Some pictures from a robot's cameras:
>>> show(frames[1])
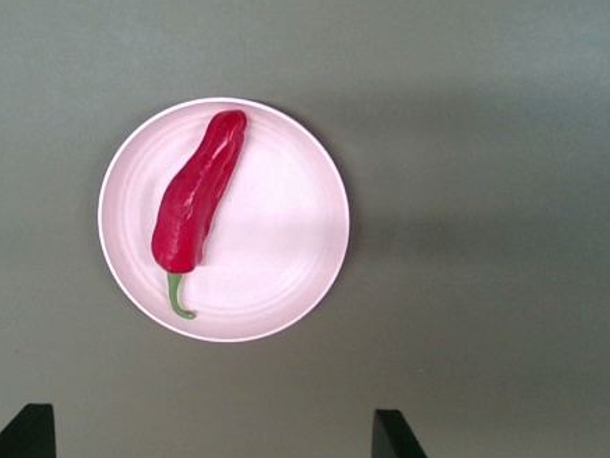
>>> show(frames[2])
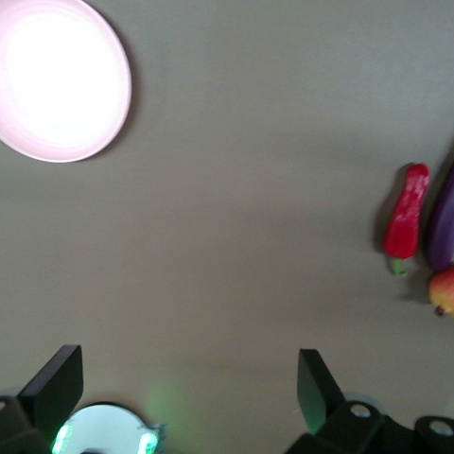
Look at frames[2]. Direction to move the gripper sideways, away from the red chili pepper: left.
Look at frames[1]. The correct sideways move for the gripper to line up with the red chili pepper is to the left.
